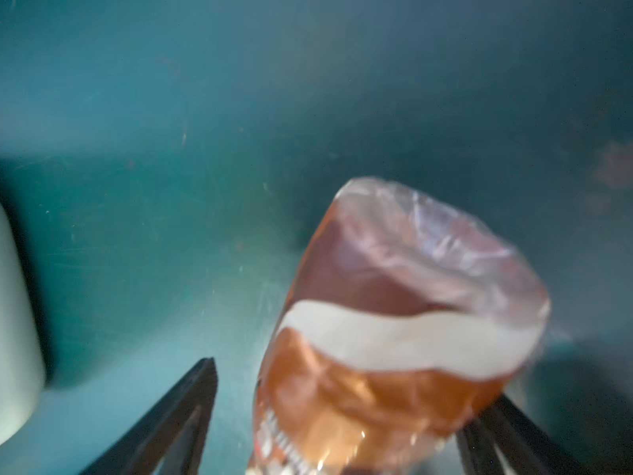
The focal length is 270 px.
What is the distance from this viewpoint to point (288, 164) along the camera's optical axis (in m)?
0.116

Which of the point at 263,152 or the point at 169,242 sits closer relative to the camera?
the point at 263,152

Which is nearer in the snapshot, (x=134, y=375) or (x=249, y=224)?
(x=249, y=224)

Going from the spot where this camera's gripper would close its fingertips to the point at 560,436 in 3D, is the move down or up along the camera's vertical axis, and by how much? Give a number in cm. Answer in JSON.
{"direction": "down", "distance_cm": 2.6}

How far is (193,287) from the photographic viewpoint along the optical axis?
0.150 meters

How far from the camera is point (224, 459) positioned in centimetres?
17.2

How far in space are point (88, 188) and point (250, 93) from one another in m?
0.125

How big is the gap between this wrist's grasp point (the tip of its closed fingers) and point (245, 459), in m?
0.111

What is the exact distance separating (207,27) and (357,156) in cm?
8.8

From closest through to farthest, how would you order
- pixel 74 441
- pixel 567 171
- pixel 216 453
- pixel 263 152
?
pixel 567 171 < pixel 263 152 < pixel 216 453 < pixel 74 441

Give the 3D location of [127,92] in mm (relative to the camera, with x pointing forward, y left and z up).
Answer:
(138, 100, 72)

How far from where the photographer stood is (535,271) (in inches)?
3.68

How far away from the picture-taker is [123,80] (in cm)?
13.7

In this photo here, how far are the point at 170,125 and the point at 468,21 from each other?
13.5 centimetres

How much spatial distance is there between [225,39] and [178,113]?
41 mm

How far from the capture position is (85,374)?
0.207 metres

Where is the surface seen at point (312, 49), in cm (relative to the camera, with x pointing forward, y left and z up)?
(10.2, 0.2, 7.1)

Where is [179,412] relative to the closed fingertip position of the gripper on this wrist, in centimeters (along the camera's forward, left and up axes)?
(-1.6, 4.1, -0.3)

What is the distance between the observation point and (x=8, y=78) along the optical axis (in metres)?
0.167

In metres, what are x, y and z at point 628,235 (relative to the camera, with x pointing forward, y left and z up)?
(0.083, -0.100, 0.001)

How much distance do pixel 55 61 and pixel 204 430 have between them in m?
0.202

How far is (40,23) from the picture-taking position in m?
0.148

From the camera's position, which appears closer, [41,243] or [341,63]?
[341,63]

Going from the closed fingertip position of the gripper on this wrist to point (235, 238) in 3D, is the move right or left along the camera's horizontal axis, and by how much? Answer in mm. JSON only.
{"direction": "left", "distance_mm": 41}

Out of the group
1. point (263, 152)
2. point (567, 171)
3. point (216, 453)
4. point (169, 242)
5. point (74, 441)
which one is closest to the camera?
point (567, 171)

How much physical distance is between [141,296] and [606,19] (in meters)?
0.234

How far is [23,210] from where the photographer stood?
0.625ft
